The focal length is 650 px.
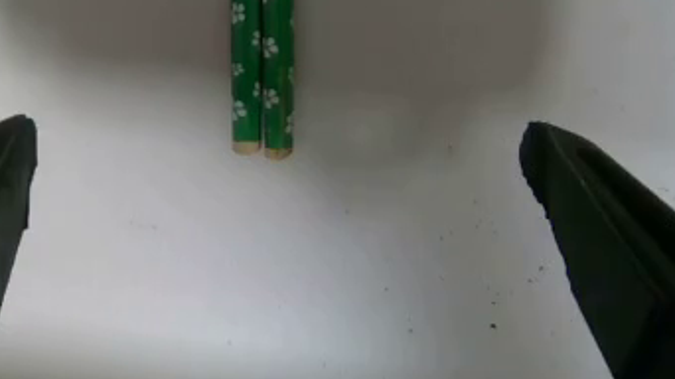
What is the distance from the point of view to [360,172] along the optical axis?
0.152 meters

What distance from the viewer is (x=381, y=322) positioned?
168mm

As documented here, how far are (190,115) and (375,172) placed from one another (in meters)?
0.045

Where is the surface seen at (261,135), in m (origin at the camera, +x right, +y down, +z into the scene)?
(-0.018, -0.013, 0.149)

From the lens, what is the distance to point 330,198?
155mm

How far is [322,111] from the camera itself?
0.146 metres

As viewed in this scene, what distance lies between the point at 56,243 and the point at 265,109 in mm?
67

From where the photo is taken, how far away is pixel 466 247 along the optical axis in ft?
0.525

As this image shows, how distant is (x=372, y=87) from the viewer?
14.4cm

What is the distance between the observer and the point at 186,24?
0.452 feet

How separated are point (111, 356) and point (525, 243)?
111 mm

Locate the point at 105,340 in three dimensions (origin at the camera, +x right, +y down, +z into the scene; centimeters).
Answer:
(-6.3, 4.1, 17.0)

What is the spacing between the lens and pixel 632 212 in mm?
101

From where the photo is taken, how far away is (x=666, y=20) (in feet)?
0.459

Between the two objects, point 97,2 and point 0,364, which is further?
point 0,364

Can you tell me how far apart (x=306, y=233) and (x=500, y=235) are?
0.148 feet

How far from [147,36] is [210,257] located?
57 millimetres

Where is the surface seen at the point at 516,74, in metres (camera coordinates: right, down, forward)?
(0.037, -0.025, 0.144)

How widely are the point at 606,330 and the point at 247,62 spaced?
3.34 inches
